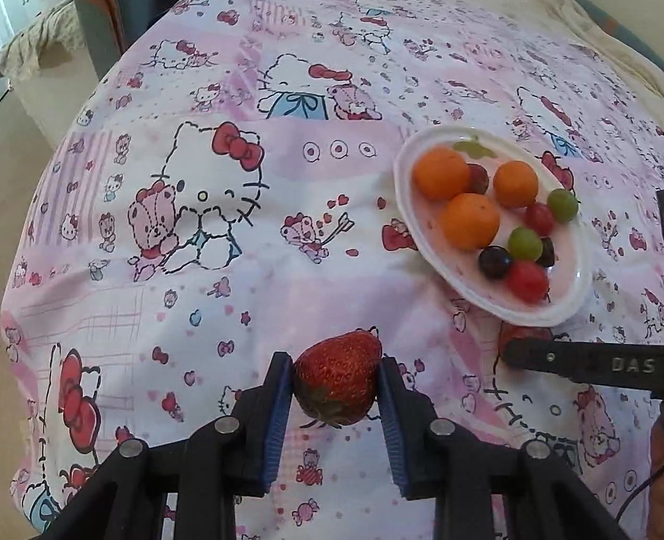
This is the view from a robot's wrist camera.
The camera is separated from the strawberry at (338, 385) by 10.8 cm.
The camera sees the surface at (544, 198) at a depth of 26.7 cm.
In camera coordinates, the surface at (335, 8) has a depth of 40.5 cm.
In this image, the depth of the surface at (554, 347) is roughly 14.1 cm.
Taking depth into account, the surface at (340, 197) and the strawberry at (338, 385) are 15.5 cm apart.
